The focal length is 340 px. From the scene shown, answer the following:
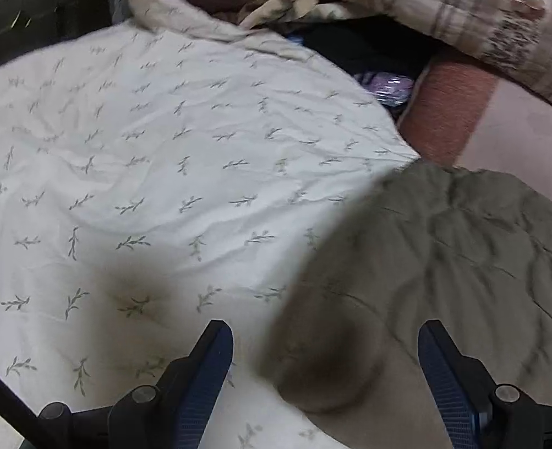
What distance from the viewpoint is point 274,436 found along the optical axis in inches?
7.70

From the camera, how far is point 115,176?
0.984 feet

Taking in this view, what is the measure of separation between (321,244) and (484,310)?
6.27 inches

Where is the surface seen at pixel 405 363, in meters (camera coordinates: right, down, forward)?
(0.064, 0.071, 0.152)

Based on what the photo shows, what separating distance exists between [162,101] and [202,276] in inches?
9.76

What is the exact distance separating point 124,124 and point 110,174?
85mm

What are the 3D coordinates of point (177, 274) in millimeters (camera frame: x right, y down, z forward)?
(-76, 37, 251)

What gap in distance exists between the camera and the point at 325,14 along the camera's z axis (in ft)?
1.565

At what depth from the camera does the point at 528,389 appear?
5.77 inches

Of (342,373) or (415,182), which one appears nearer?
(342,373)

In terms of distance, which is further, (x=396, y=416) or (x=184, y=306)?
(x=184, y=306)

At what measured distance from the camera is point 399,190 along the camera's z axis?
0.276m

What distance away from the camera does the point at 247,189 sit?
1.069 feet

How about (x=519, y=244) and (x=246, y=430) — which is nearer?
(x=246, y=430)

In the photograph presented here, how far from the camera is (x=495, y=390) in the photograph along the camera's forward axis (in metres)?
0.062

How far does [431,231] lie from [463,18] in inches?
14.23

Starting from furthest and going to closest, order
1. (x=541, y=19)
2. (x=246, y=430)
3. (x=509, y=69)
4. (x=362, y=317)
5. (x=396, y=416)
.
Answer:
(x=509, y=69)
(x=541, y=19)
(x=246, y=430)
(x=362, y=317)
(x=396, y=416)

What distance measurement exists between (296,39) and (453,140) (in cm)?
30.6

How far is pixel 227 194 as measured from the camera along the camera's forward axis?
31.7cm

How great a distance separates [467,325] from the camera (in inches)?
6.62

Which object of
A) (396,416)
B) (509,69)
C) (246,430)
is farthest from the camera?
(509,69)

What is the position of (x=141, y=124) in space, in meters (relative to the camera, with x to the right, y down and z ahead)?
(-0.158, -0.114, 0.357)

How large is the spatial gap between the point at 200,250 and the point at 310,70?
1.135ft
